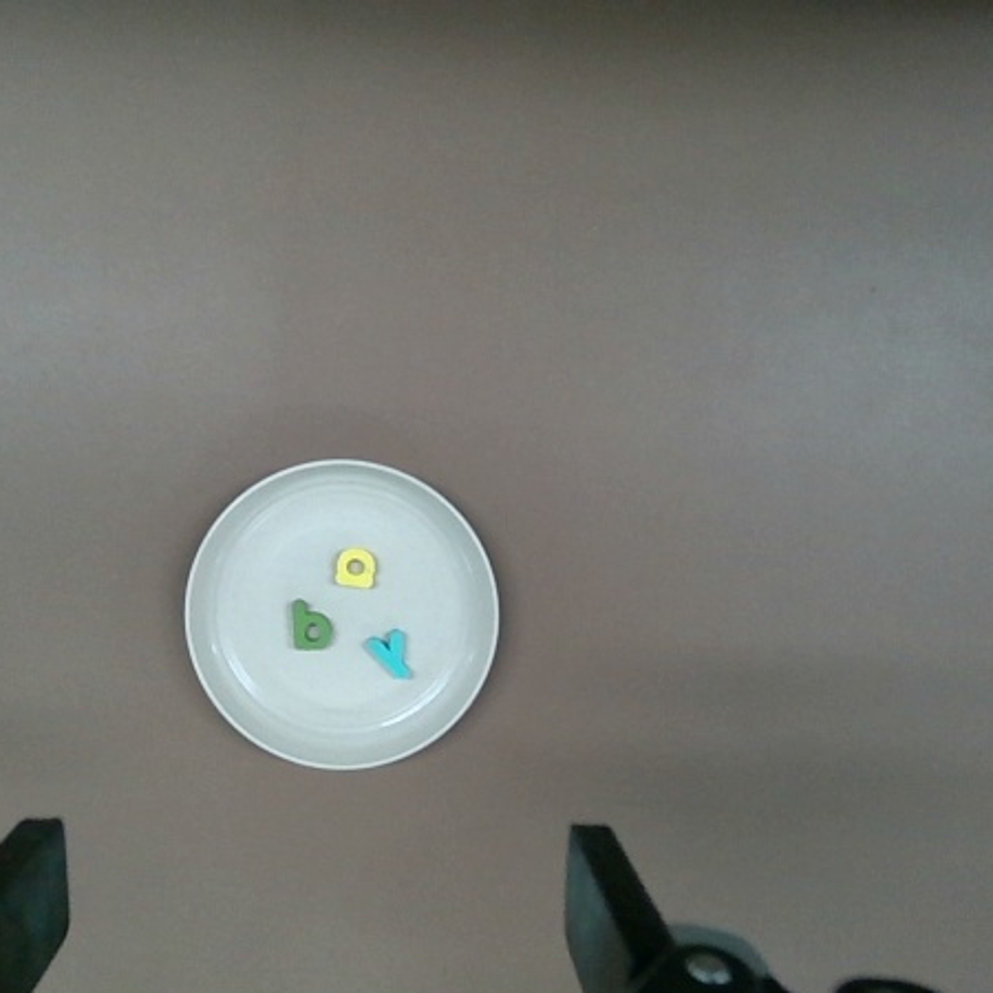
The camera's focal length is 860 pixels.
how far to strafe and how far to raise or lower to aim at the beige plate at (248, 554)
(in centimeters)
=> 7.1 cm to the left; 0.0 cm up
if the hand moves 20 cm straight ahead, does it still fall short of the beige plate at (248, 554)
Reply YES or NO.
=> YES
